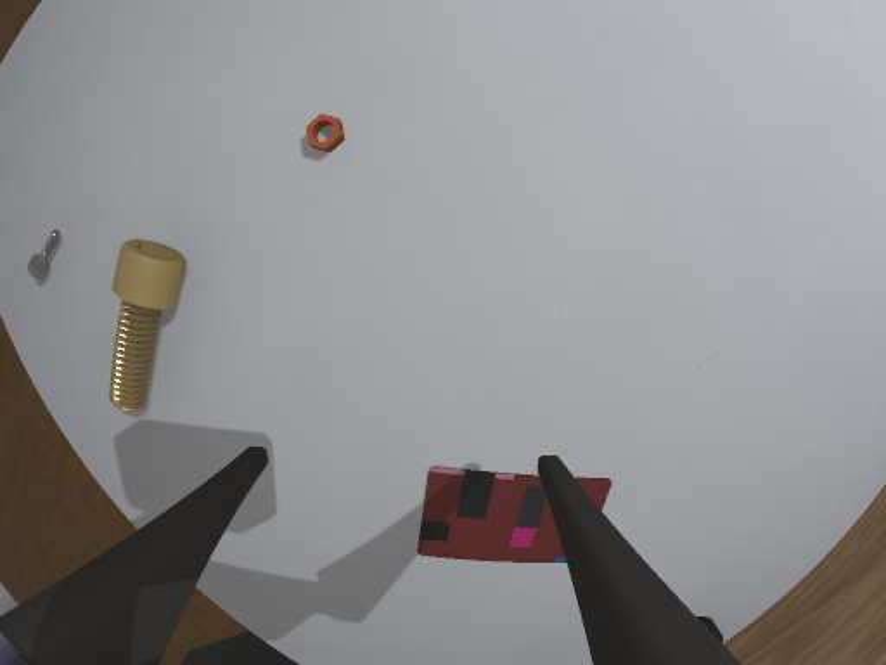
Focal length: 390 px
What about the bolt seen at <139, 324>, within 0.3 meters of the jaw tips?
Yes
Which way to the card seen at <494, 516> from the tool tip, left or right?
right
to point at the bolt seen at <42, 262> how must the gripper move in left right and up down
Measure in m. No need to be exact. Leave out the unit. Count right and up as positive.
-0.21, 0.08
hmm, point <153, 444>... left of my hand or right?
left
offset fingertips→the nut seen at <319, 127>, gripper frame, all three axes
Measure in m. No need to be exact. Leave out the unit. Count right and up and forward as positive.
-0.03, 0.12, 0.04
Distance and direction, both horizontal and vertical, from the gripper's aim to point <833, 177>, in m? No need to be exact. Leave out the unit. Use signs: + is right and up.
0.23, 0.12
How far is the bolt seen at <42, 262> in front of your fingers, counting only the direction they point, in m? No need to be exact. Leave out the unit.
0.03
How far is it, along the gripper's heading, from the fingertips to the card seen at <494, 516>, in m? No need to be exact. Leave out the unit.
0.03
